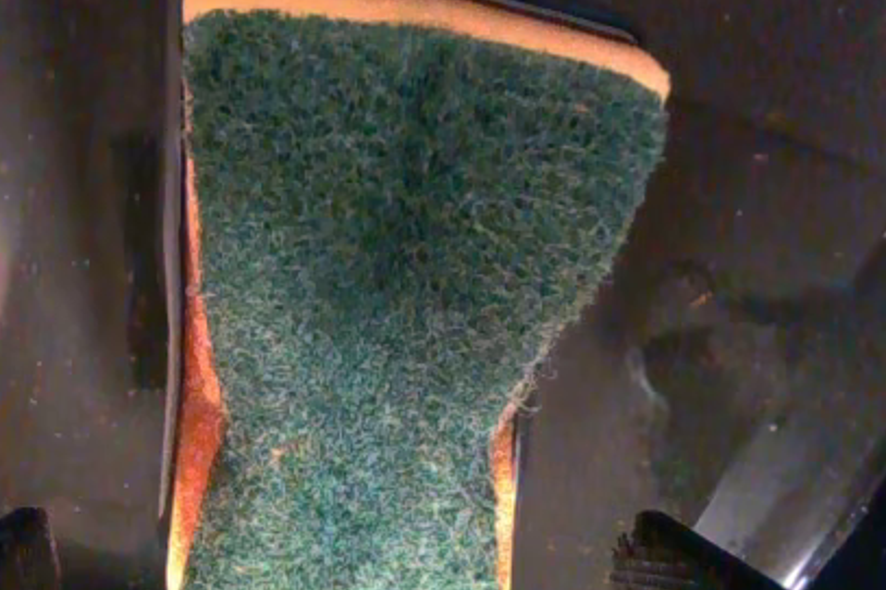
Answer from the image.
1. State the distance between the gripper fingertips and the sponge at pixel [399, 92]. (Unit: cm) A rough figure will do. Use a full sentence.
The straight-line distance between the gripper tips and the sponge at pixel [399, 92] is 6 centimetres.
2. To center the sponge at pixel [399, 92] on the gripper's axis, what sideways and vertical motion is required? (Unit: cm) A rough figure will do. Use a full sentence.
Aligning the claw with the sponge at pixel [399, 92] in gripper coordinates takes 1 centimetre right and 6 centimetres up.
